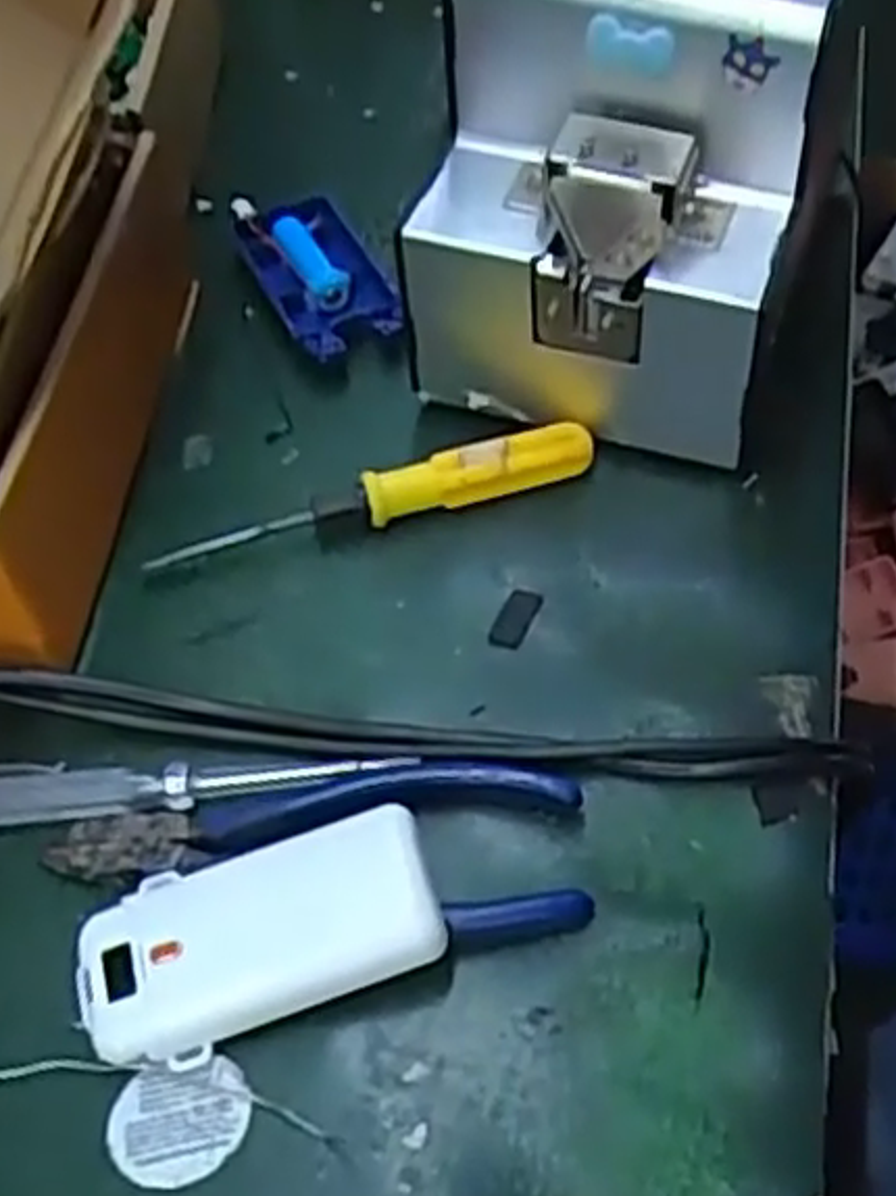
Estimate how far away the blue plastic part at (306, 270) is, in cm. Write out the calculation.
Edges: (239, 195), (341, 359)
True span parallel to the image plane ≈ 7.8 cm
Span in the image = sqrt((341 - 239)^2 + (359 - 195)^2) = 193 px
Focal length ≈ 1340 px
Depth = focal length * true span / span in the image = 1340 * 7.8 / 193 = 54.2 cm
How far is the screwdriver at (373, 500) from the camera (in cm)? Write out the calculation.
Edges: (142, 564), (595, 445)
True span parallel to the image plane ≈ 16.3 cm
Span in the image = sqrt((595 - 142)^2 + (564 - 445)^2) = 468 px
Depth = focal length * true span / span in the image = 1340 * 16.3 / 468 = 46.7 cm
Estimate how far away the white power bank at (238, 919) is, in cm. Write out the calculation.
Edges: (75, 995), (433, 886)
True span parallel to the image plane ≈ 10.1 cm
Span in the image = sqrt((433 - 75)^2 + (995 - 886)^2) = 374 px
Depth = focal length * true span / span in the image = 1340 * 10.1 / 374 = 36.2 cm
